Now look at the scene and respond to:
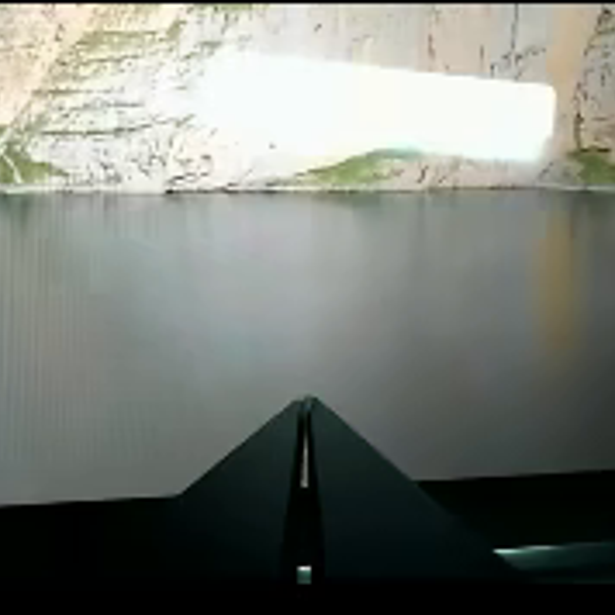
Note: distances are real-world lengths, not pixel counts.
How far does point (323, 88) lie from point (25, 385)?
203mm

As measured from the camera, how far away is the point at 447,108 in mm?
430

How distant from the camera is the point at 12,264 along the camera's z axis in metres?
0.385

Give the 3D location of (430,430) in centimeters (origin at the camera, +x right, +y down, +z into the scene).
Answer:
(6.4, 6.5, 43.8)

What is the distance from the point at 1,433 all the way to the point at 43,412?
0.021 meters

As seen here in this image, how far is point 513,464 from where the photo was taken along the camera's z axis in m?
0.452

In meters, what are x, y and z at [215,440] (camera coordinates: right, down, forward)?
(-0.045, 0.066, 0.410)

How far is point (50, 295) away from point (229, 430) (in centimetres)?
10.8

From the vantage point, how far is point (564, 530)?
465 mm

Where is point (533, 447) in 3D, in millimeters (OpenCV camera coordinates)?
(123, 76, 454)

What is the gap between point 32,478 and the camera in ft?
1.274

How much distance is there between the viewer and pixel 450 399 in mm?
440

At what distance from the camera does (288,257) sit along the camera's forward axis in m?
0.417

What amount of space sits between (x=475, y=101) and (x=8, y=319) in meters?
0.258

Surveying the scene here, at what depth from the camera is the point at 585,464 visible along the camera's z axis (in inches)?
18.26

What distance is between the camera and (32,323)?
0.387 meters

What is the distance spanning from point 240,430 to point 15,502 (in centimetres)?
11.1

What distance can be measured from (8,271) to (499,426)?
0.263 meters
